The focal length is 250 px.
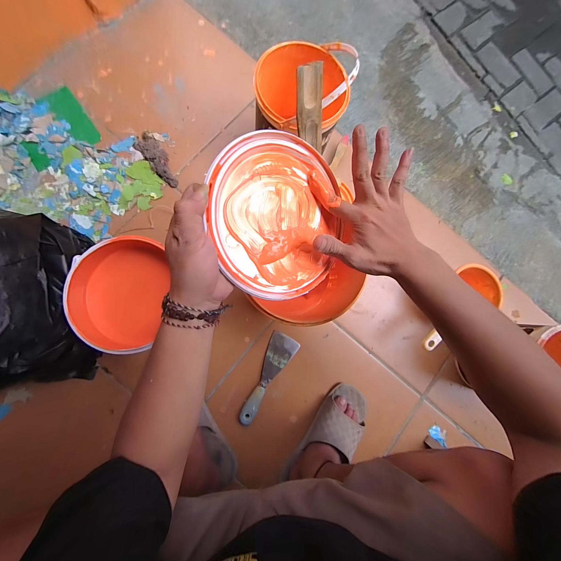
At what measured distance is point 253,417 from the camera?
535 millimetres

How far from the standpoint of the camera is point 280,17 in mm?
744

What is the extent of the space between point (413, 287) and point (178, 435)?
0.303 metres

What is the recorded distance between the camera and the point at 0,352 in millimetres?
378

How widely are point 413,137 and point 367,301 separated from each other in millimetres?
526

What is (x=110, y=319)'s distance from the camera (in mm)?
417

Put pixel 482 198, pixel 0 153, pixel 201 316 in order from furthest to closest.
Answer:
pixel 482 198 > pixel 0 153 > pixel 201 316

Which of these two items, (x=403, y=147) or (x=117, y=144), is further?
(x=403, y=147)

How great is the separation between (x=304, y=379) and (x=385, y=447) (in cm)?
24.6

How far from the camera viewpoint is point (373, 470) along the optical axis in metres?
0.316

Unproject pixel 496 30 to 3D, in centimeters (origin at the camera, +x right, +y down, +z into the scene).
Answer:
(88.5, -102.4, 102.5)

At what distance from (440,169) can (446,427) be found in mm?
690

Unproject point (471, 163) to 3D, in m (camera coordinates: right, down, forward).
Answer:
(0.596, -0.364, 0.778)

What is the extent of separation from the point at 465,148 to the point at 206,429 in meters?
1.084

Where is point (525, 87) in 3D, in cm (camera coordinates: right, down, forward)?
(100.5, -79.2, 102.5)

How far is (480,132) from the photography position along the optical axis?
856 millimetres

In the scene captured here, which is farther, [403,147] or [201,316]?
[403,147]

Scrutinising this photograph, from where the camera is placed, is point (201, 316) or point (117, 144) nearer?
point (201, 316)

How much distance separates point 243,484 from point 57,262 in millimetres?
557

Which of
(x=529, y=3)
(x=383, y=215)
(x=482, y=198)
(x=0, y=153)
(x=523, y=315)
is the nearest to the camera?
(x=383, y=215)

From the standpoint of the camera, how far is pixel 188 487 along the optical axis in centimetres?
44.1

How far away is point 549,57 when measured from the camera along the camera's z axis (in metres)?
1.051

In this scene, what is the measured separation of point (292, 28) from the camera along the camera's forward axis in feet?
2.438
